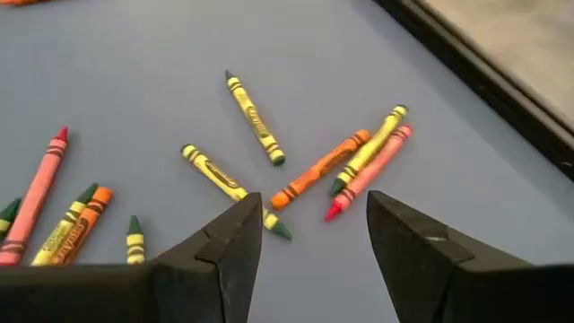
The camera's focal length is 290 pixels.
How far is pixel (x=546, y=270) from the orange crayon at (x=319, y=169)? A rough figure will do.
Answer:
15 centimeters.
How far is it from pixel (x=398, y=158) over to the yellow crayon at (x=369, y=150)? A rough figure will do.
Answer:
2 centimeters.
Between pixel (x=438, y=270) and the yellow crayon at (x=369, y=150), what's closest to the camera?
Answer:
Pixel (x=438, y=270).
